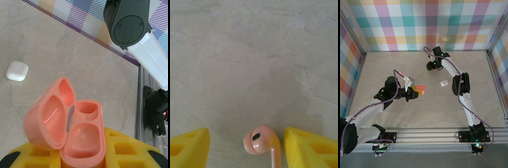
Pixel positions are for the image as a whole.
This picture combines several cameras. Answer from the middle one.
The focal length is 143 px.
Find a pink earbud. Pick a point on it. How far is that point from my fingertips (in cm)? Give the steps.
Where the fingertips would meet: pixel (246, 135), depth ≈ 9.3 cm
Pink earbud: pixel (260, 140), depth ≈ 8.9 cm
Ahead = object depth - fingertip depth = 8.9 - 9.3 = -0.4 cm
Right of the fingertips ≈ 0.9 cm
Down from the fingertips ≈ 0.2 cm
Straight-line distance = sqrt(ahead^2 + right^2 + down^2) = sqrt((-0.4)^2 + 0.9^2 + 0.2^2) = 1.0 cm
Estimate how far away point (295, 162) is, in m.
0.073
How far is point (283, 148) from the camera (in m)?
0.093
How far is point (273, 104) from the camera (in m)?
0.095
